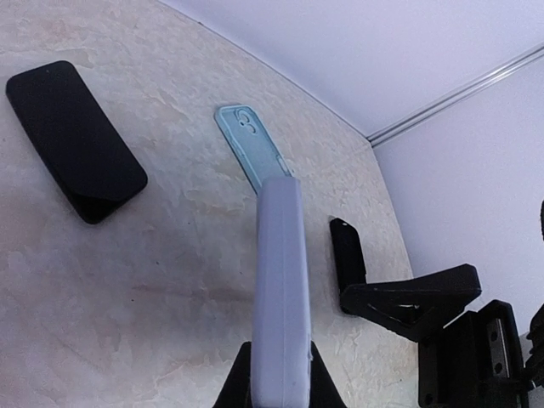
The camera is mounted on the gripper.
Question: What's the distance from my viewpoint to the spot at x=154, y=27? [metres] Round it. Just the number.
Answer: 0.33

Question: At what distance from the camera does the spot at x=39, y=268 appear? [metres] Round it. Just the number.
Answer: 0.15

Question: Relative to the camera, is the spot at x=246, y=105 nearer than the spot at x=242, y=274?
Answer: No.

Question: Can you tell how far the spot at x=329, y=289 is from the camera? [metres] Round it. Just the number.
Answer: 0.39

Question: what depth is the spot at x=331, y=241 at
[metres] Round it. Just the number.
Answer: 0.45

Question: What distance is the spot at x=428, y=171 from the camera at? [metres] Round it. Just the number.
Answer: 0.80

